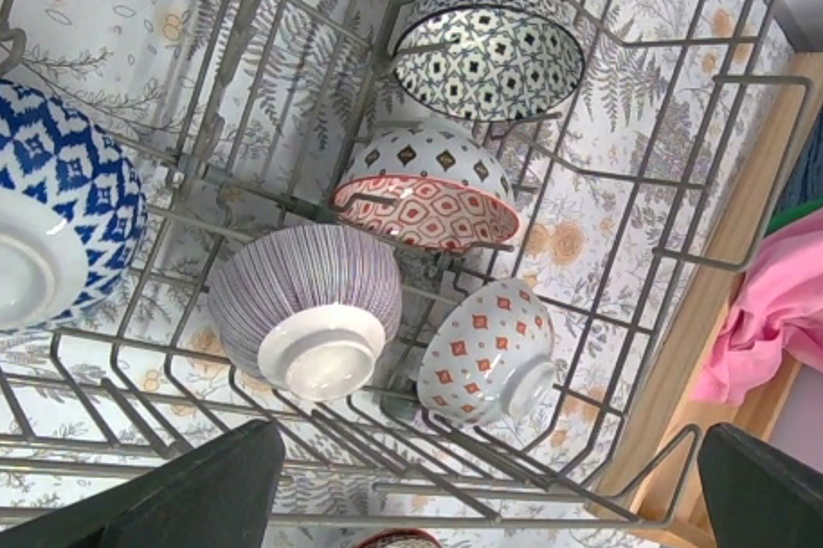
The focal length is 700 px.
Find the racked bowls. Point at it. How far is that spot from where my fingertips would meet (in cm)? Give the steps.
Where the fingertips would meet: at (487, 431), depth ≈ 14.9 cm
Racked bowls: at (474, 47), depth ≈ 43.1 cm
Forward = object depth - fingertip depth = 43.1 - 14.9 = 28.2 cm
Right of the fingertips ≈ -1.5 cm
Down from the fingertips ≈ -20.1 cm
Total distance = √(forward² + right² + down²) = √(28.2² + (-1.5)² + (-20.1)²) = 34.7 cm
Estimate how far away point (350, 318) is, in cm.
37.5
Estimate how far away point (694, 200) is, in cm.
75.1
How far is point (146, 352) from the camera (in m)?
0.427
